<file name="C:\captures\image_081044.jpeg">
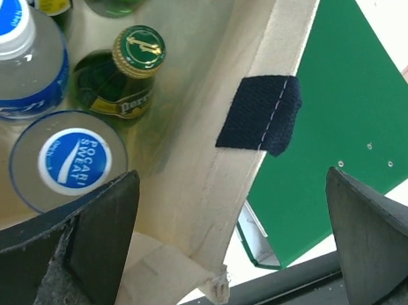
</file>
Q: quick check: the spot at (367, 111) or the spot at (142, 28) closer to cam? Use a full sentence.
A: Comparing the spot at (367, 111) with the spot at (142, 28), the nearer to the camera is the spot at (142, 28).
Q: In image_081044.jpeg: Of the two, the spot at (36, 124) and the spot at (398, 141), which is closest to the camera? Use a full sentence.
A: Between the spot at (36, 124) and the spot at (398, 141), the one that comes first in depth is the spot at (36, 124).
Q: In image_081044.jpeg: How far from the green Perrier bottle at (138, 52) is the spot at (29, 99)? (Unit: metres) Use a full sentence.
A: The estimated distance from the green Perrier bottle at (138, 52) to the spot at (29, 99) is 0.065 meters.
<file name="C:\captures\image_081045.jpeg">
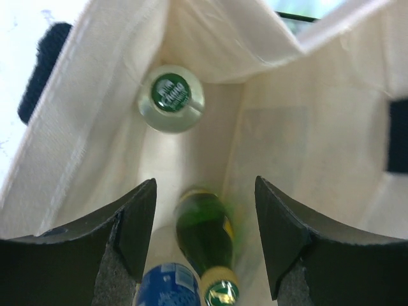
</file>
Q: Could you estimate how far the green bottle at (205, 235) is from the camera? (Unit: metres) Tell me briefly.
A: The depth of the green bottle at (205, 235) is 0.234 meters.
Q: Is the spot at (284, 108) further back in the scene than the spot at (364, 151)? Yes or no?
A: yes
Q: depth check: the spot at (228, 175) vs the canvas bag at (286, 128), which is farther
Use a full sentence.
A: Between the spot at (228, 175) and the canvas bag at (286, 128), the more distant from the lens is the spot at (228, 175).
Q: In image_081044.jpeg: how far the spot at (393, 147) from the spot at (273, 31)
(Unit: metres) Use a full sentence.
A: The distance separating the spot at (393, 147) and the spot at (273, 31) is roughly 0.348 meters.
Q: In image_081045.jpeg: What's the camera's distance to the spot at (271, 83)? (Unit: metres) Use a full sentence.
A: From the lens, the spot at (271, 83) is about 0.256 meters away.
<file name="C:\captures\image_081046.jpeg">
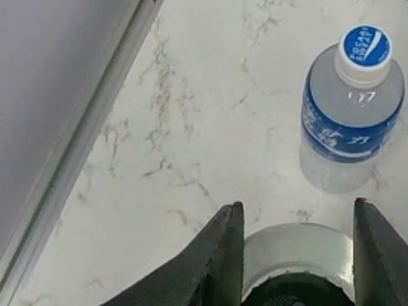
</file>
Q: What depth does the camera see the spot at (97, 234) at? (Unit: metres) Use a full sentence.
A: From the viewpoint of this photo, the spot at (97, 234) is 0.507 meters away.
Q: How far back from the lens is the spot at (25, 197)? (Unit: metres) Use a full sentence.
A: In this image, the depth of the spot at (25, 197) is roughly 0.562 meters.
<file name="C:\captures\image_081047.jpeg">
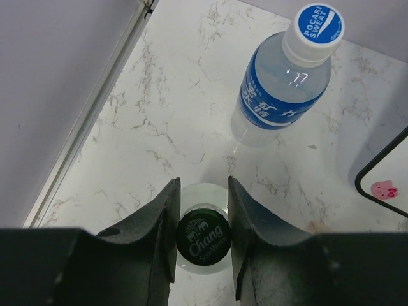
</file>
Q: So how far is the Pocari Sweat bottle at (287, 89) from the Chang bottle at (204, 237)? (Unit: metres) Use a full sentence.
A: The distance from the Pocari Sweat bottle at (287, 89) to the Chang bottle at (204, 237) is 0.121 meters.
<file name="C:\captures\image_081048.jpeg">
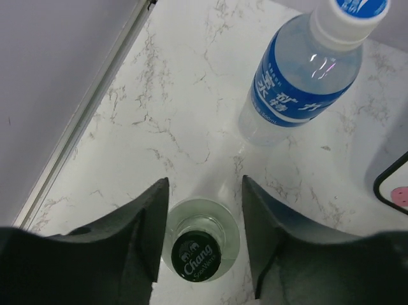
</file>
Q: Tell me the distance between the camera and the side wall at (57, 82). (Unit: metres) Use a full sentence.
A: The distance from the camera to the side wall at (57, 82) is 0.313 meters.
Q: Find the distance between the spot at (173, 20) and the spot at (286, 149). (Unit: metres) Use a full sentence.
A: The spot at (173, 20) and the spot at (286, 149) sit about 0.237 meters from each other.
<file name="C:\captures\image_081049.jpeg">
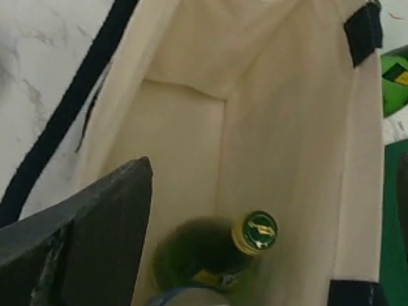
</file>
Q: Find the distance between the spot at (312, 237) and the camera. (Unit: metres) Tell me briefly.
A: The scene depth at the spot at (312, 237) is 0.338 meters.
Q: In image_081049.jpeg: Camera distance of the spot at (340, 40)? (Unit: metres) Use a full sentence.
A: Measured from the camera, the spot at (340, 40) is 0.359 meters away.
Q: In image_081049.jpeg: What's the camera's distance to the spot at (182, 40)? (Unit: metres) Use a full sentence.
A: In camera coordinates, the spot at (182, 40) has a depth of 0.444 meters.
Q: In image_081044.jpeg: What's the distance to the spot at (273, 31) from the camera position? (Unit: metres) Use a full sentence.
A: Looking through the camera, the spot at (273, 31) is about 0.156 meters away.
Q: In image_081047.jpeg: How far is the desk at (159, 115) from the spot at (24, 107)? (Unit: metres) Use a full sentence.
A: The actual distance between the desk at (159, 115) and the spot at (24, 107) is close to 0.159 meters.
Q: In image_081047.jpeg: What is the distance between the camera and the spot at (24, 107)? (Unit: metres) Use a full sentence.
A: From where the picture was taken, the spot at (24, 107) is about 0.290 meters away.
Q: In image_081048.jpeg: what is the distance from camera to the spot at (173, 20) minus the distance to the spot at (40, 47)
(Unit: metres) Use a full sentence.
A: From the camera, the spot at (173, 20) is more distant than the spot at (40, 47) by 0.078 meters.
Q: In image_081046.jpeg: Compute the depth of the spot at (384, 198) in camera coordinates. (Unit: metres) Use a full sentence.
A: In camera coordinates, the spot at (384, 198) has a depth of 0.480 meters.
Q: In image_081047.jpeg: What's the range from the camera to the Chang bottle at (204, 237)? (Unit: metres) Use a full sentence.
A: The distance from the camera to the Chang bottle at (204, 237) is 0.108 meters.
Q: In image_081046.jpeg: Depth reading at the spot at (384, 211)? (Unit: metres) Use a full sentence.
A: The spot at (384, 211) appears at a camera distance of 0.476 meters.
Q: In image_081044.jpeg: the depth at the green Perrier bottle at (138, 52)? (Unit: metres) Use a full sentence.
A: The z-distance from the camera to the green Perrier bottle at (138, 52) is 0.190 meters.
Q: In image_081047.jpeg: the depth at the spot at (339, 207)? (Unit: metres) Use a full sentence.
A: The picture puts the spot at (339, 207) at a depth of 0.325 meters.
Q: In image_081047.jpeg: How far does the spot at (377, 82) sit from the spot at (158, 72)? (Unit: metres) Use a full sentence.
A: The distance from the spot at (158, 72) to the spot at (377, 82) is 0.316 meters.
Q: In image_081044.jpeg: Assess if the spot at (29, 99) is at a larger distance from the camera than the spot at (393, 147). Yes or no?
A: no
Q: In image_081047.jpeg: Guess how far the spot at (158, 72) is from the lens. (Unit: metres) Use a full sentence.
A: In camera coordinates, the spot at (158, 72) has a depth of 0.359 meters.
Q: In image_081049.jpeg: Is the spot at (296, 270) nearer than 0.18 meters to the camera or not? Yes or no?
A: no
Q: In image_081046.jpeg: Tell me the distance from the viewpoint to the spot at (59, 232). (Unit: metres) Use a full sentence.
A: Judging by eye, the spot at (59, 232) is 0.512 meters from the camera.
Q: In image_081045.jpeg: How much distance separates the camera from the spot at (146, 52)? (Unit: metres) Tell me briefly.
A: The spot at (146, 52) sits 0.123 meters from the camera.
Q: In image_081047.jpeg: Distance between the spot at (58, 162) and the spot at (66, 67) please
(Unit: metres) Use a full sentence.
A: distance from the spot at (58, 162) to the spot at (66, 67) is roughly 0.136 meters
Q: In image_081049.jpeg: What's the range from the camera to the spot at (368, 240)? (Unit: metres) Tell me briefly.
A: The spot at (368, 240) sits 0.289 meters from the camera.
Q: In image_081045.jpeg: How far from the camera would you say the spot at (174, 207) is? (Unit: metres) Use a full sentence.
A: Measured from the camera, the spot at (174, 207) is 0.353 meters away.
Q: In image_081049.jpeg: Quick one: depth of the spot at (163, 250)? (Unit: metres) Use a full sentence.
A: The distance between the lens and the spot at (163, 250) is 0.462 meters.
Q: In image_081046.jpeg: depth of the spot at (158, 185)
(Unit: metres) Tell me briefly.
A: The spot at (158, 185) is at a depth of 0.513 meters.
